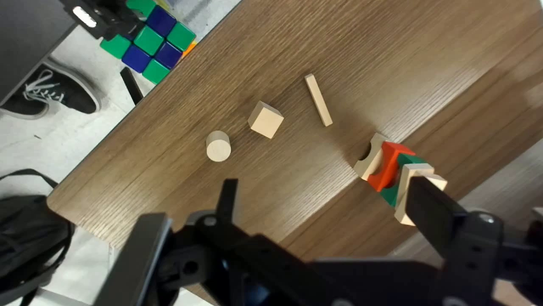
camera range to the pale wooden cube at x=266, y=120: 36.8 cm
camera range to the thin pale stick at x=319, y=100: 38.8 cm
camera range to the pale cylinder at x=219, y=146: 36.8 cm
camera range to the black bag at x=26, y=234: 96.4 cm
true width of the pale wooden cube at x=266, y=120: 3.7 cm
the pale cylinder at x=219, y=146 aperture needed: 2.9 cm
